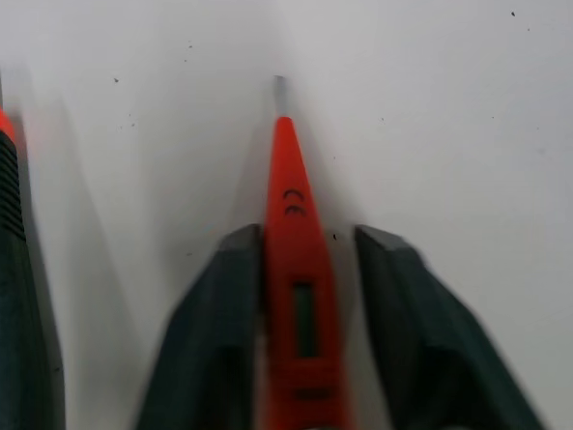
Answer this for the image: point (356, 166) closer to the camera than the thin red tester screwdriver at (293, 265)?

nope

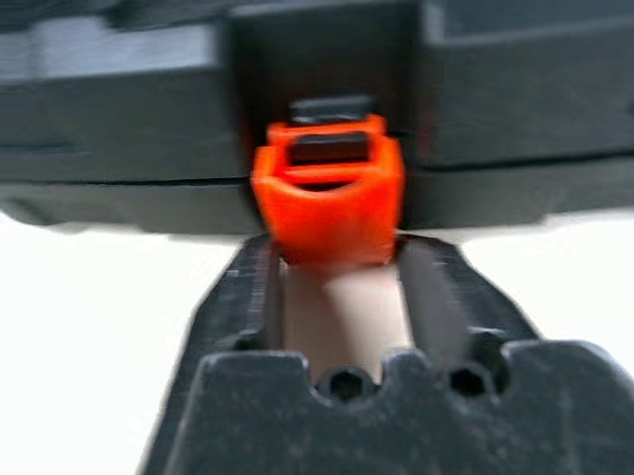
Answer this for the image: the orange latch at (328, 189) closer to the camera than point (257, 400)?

nope

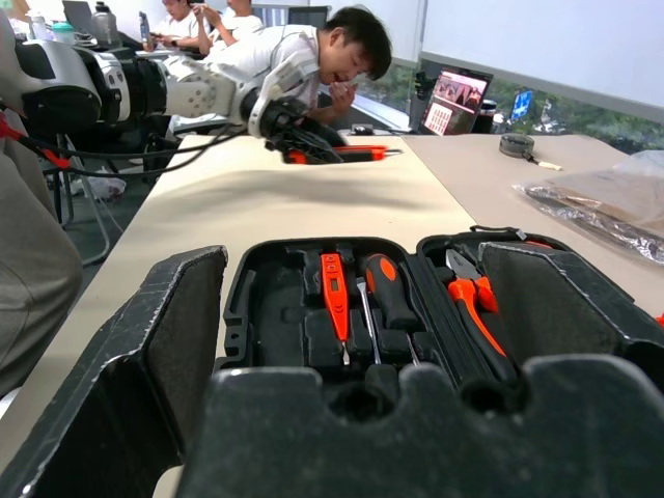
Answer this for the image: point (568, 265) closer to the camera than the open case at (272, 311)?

yep

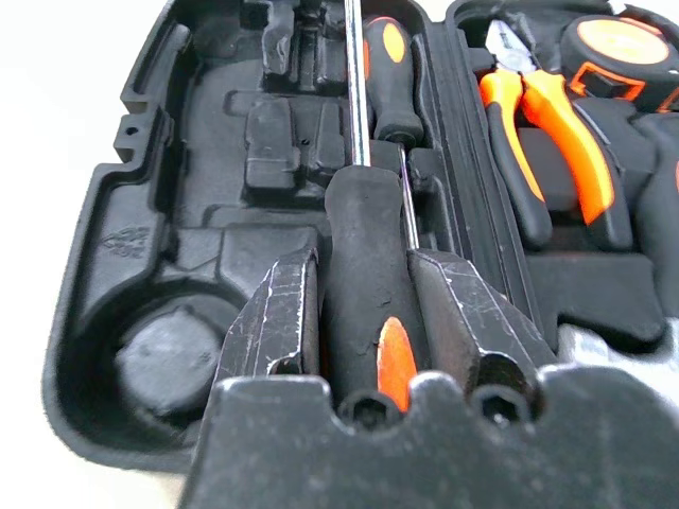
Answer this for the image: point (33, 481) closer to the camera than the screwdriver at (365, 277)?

nope

